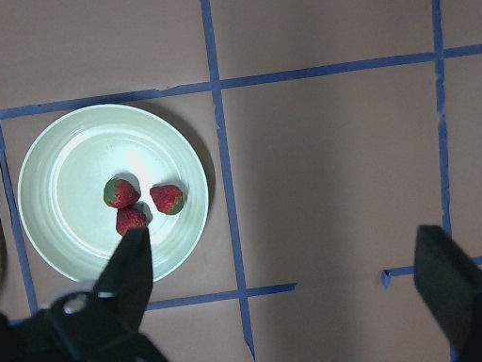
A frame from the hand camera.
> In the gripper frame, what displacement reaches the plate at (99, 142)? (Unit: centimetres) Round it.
left: 18 cm, down: 3 cm, forward: 30 cm
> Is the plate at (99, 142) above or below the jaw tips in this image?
above
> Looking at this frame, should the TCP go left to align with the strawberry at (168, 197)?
yes
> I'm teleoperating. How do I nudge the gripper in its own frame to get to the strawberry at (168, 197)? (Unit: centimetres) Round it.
left: 10 cm, down: 9 cm, forward: 28 cm
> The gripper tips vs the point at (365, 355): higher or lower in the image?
higher
